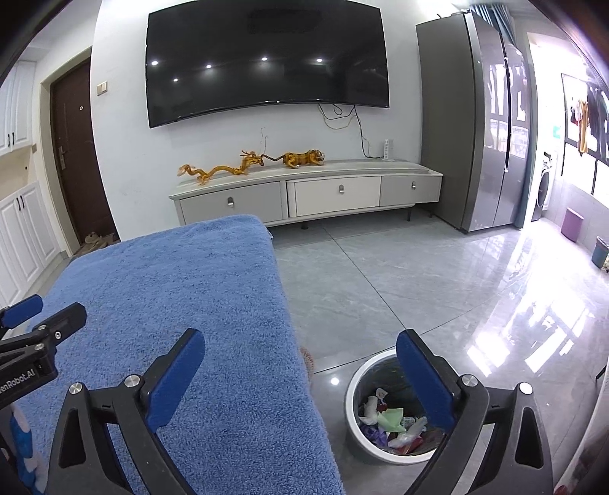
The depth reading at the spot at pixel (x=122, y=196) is 120 centimeters.
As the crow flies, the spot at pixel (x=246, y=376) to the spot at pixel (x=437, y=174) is 181 centimeters.
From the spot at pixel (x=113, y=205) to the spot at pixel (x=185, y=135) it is 72 centimeters.
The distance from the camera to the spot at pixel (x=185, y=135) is 115 centimeters.
